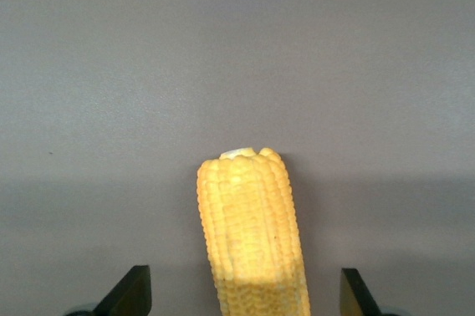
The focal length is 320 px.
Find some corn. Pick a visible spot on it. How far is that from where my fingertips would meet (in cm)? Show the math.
Where the fingertips would meet: pixel (248, 275), depth ≈ 16.4 cm
Corn: pixel (244, 190), depth ≈ 16.2 cm
Forward = object depth − fingertip depth = 16.2 − 16.4 = -0.2 cm
Right of the fingertips ≈ -0.2 cm
Down from the fingertips ≈ -4.4 cm
Total distance = √(forward² + right² + down²) = √((-0.2)² + (-0.2)² + (-4.4)²) = 4.4 cm
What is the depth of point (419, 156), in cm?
19.6
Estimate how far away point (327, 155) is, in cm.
20.0
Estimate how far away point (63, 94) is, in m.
0.208
